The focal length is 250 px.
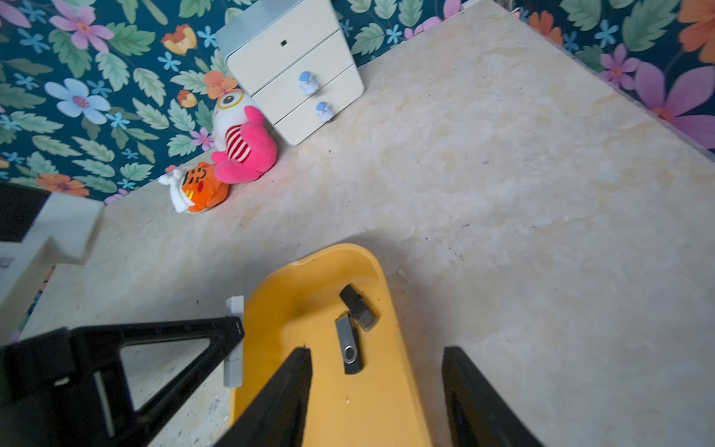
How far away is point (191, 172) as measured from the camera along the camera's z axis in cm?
44.9

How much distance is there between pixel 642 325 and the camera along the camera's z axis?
7.87 inches

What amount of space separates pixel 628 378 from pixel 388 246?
22.2 cm

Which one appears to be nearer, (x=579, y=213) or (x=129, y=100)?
(x=579, y=213)

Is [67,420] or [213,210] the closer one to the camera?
[67,420]

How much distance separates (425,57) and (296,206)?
34.4cm

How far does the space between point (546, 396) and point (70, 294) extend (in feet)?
2.65

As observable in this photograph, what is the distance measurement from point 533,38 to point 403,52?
0.711 ft

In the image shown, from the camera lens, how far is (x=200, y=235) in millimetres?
446

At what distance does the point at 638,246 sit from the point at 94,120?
909 millimetres

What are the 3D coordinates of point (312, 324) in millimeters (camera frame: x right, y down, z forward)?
(-60, 114, 293)

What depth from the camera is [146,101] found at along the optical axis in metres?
0.54

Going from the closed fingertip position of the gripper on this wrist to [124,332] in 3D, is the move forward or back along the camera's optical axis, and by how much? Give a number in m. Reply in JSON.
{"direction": "forward", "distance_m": 0.019}

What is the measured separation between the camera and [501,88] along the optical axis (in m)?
0.36

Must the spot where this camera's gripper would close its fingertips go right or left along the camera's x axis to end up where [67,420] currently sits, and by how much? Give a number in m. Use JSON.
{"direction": "left", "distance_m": 0.118}

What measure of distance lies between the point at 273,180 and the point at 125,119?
0.40 m

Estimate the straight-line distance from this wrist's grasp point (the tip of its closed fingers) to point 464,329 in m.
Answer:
0.18

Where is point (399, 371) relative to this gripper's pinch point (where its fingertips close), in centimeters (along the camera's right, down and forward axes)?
(3.0, 8.5, 14.6)

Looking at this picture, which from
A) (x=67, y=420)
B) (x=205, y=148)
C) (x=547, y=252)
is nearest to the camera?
(x=67, y=420)

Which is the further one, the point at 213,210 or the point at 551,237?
the point at 213,210

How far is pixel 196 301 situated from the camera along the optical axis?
378 mm

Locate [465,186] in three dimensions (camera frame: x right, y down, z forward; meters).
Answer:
(0.126, -0.039, 0.310)

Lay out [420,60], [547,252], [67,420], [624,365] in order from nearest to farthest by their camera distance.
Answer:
[67,420]
[624,365]
[547,252]
[420,60]

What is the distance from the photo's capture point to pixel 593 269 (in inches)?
8.96

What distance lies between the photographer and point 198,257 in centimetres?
42.2

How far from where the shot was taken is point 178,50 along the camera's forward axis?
0.48 metres

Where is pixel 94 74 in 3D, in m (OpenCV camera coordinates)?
(-0.519, -0.260, 0.481)
